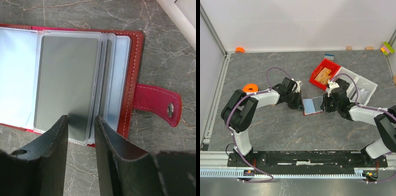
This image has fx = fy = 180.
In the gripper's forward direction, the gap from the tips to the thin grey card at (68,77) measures 2.7 centimeters.
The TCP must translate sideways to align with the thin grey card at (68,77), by 1.1 centimeters left.
